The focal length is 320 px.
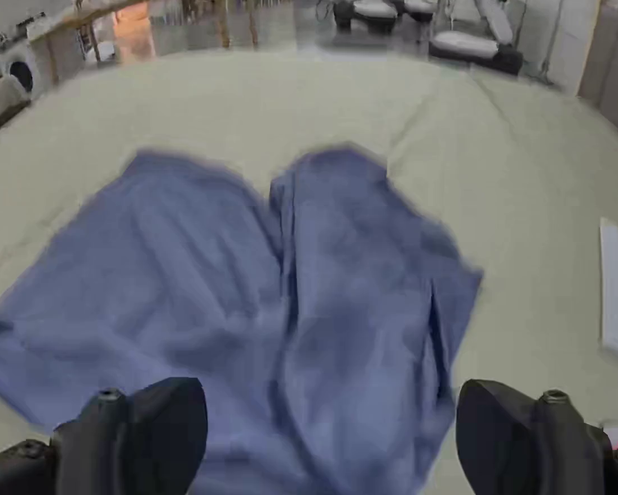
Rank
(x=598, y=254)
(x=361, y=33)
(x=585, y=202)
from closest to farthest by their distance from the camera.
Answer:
1. (x=598, y=254)
2. (x=585, y=202)
3. (x=361, y=33)

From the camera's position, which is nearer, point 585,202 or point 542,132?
point 585,202

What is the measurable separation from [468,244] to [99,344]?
0.39 meters

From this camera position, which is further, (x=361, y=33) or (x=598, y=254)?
(x=361, y=33)

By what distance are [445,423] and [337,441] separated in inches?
3.32

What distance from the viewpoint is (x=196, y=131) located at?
20.58 inches

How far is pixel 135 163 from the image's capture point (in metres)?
0.44

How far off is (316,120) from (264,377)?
43.2 cm

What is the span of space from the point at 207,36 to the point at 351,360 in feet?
16.38

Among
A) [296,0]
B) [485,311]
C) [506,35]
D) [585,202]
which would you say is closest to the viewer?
[485,311]

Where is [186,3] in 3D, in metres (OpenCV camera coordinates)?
(-2.571, -4.873, 4.953)

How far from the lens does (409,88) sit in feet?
2.12

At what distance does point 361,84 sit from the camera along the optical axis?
0.66m

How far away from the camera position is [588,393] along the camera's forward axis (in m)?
0.20

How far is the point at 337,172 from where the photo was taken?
0.36 m

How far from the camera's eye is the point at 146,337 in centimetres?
25.9

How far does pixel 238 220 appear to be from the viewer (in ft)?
1.09

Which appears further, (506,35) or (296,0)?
(296,0)

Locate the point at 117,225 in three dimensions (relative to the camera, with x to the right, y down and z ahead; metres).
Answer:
(-0.239, -0.026, 0.353)

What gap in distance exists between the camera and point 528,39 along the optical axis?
2382mm

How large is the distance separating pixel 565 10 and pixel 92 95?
345.8 cm

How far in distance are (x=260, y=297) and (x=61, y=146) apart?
0.65m

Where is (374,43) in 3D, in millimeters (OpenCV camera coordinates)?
(647, -2127, 2854)
